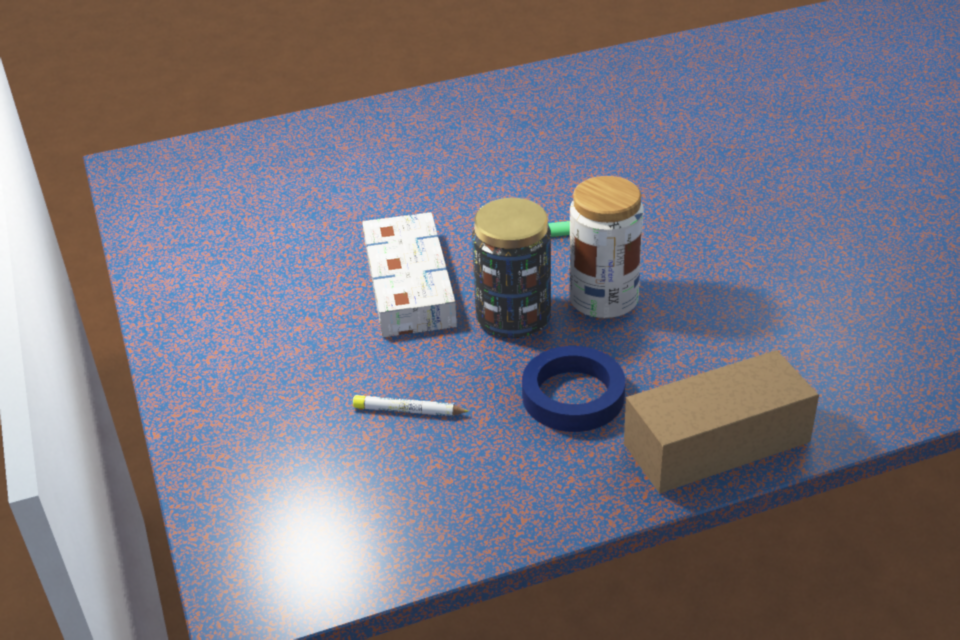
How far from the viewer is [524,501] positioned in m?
1.190

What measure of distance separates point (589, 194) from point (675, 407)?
10.72 inches

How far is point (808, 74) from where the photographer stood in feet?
5.989

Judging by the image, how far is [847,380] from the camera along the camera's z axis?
130.6 cm

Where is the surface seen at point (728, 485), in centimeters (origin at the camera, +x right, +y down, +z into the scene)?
(24.1, 16.0, 119.6)

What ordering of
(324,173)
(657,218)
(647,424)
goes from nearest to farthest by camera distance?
(647,424) < (657,218) < (324,173)

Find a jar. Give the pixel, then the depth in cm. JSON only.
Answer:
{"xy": [605, 246], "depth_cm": 133.0}

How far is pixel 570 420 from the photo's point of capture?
1.251 metres

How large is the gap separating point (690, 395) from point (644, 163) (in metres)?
0.533

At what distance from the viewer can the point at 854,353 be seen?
4.393 feet

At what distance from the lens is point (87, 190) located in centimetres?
302.9

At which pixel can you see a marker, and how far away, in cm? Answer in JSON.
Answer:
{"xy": [407, 406], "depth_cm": 128.4}

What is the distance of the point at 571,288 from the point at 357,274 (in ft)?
0.868

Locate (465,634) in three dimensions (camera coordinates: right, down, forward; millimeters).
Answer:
(-23, 502, 1968)

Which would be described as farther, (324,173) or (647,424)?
(324,173)

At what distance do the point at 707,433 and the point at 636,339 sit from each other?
0.227m

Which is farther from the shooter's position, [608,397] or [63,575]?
[608,397]

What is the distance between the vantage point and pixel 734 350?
1.350 m

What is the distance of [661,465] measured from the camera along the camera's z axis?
1166mm
